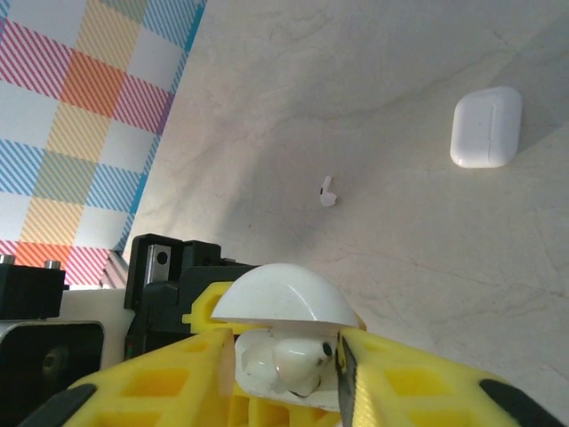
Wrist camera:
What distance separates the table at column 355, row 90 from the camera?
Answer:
0.363 m
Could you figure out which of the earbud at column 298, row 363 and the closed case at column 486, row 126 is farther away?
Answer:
The closed case
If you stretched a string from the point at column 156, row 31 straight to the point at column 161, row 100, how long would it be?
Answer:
0.122 m
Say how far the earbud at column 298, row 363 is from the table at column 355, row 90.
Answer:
0.325 m
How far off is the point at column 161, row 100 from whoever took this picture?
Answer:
0.690 m
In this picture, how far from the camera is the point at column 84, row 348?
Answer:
0.114 m
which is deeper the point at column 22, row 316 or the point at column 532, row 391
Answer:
The point at column 532, row 391
